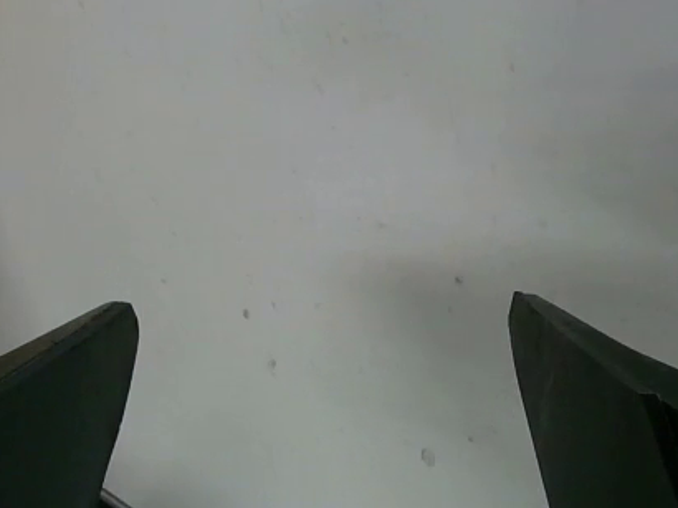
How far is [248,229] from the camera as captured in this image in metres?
0.29

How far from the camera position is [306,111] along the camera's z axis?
23.8 centimetres

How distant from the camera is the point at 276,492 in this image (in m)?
0.35

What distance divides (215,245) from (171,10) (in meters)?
0.11

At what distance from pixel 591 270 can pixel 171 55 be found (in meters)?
0.20

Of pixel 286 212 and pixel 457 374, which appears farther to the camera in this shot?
pixel 286 212

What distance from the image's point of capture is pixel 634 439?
0.09 meters

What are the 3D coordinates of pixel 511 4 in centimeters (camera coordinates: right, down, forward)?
(4.6, -6.6, 17.0)

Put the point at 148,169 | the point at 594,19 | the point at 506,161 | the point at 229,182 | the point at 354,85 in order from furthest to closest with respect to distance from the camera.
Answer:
1. the point at 148,169
2. the point at 229,182
3. the point at 354,85
4. the point at 506,161
5. the point at 594,19

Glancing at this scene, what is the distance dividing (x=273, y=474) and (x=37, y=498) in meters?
0.26

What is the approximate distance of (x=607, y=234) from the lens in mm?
175

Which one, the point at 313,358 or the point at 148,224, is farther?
the point at 148,224

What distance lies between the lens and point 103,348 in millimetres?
129

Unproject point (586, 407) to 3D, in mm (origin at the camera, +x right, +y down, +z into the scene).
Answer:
(39, 24, 104)

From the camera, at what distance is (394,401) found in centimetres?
26.0

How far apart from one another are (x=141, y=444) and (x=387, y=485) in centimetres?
24.7

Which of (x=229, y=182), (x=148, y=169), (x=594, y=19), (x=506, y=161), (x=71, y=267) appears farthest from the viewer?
(x=71, y=267)

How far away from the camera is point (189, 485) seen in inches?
17.07

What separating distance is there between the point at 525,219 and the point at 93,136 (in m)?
0.26

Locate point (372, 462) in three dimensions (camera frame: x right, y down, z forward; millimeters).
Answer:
(15, 89, 284)

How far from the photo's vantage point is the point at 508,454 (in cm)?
22.8

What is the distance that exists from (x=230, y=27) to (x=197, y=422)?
0.786 feet

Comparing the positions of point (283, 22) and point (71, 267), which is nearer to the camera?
point (283, 22)
